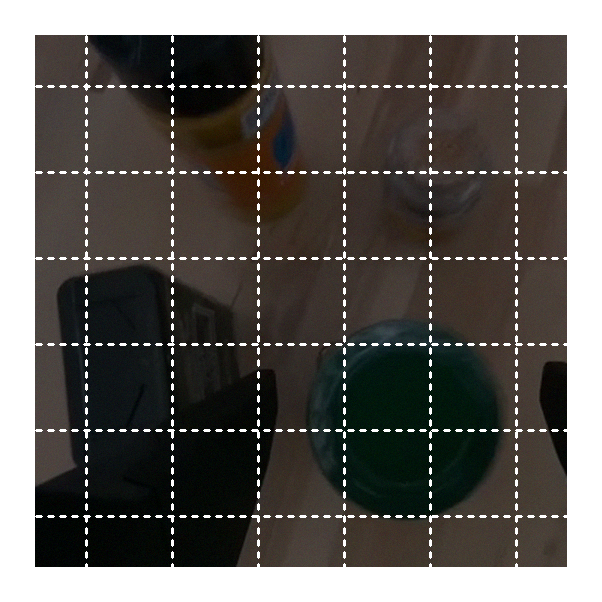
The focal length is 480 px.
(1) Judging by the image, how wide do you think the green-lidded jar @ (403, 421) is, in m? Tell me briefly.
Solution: Width-wise, the green-lidded jar @ (403, 421) comes in at 0.045 metres.
